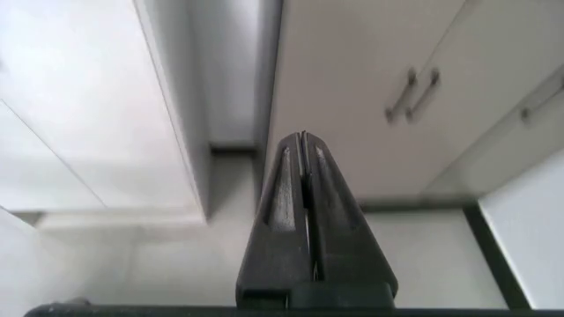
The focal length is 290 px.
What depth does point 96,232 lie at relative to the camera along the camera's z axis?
0.930m

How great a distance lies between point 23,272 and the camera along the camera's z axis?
0.859m

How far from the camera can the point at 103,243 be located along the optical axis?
918 mm

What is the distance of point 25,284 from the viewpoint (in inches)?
33.36
